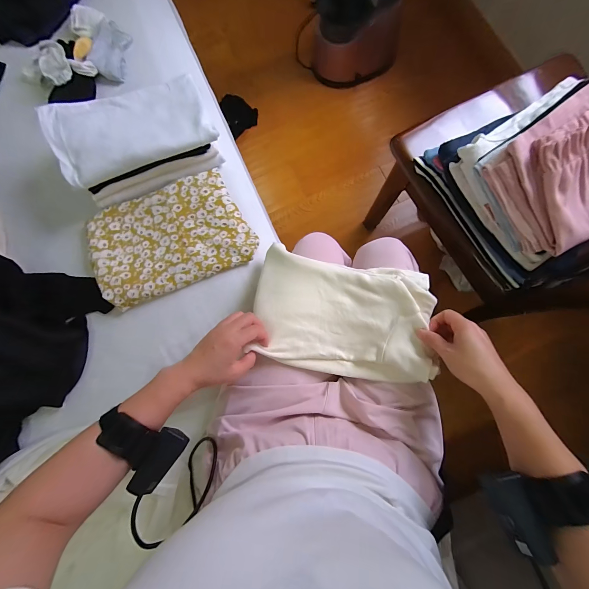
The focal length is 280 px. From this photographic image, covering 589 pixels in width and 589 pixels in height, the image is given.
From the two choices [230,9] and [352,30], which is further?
[230,9]

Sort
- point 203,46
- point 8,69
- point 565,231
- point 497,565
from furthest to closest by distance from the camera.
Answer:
1. point 203,46
2. point 8,69
3. point 497,565
4. point 565,231

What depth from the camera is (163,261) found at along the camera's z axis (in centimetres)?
50.7

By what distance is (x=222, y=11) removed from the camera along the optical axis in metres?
1.14

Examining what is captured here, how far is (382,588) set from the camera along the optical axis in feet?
0.59

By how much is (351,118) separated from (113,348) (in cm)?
113.9

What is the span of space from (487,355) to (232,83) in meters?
1.28

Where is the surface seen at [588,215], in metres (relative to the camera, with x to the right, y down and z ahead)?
(0.430, -0.116, 0.404)

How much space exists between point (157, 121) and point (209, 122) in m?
0.09

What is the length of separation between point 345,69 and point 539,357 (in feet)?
4.32

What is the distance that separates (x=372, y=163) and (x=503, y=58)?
0.55 meters

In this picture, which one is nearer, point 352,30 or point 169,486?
point 169,486

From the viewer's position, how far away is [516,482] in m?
0.27

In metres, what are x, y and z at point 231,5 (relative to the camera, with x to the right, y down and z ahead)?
(-0.263, -1.204, 1.151)

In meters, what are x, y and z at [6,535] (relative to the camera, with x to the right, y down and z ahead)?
(-0.245, 0.206, 0.235)

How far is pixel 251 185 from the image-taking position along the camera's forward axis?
564 mm

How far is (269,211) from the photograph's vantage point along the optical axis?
3.380 ft

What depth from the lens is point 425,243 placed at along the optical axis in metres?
0.98

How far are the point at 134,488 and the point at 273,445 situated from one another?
0.520 ft

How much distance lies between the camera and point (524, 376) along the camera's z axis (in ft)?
3.53

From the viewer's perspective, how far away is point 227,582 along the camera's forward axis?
17.3cm

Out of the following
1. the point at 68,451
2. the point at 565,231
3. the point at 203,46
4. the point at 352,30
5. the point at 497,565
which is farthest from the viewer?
the point at 203,46

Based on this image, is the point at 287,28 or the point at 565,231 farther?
the point at 287,28
